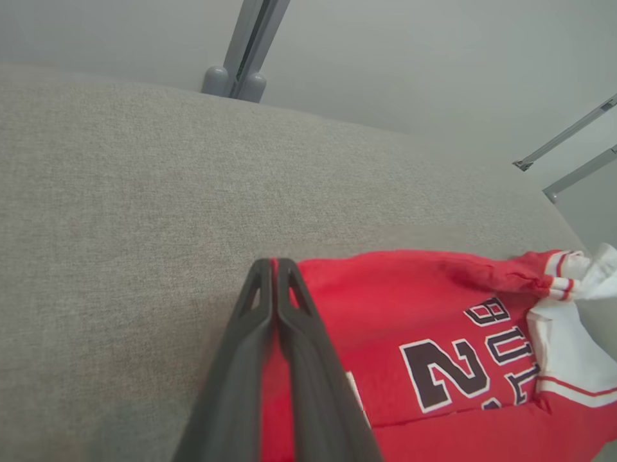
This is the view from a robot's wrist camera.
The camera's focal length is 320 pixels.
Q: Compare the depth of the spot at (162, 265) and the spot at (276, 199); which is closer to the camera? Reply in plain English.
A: Comparing how far the spot at (162, 265) and the spot at (276, 199) are from the camera, the nearer is the spot at (162, 265).
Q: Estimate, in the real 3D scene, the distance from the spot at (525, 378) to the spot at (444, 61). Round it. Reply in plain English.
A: The segment joining the spot at (525, 378) and the spot at (444, 61) has a length of 0.66 m.
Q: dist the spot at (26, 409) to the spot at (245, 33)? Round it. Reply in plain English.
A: The distance of the spot at (26, 409) from the spot at (245, 33) is about 0.56 m.
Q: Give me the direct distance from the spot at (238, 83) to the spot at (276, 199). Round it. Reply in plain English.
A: Going straight from the spot at (238, 83) to the spot at (276, 199) covers 0.42 m.
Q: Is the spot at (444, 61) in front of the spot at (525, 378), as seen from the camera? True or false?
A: false
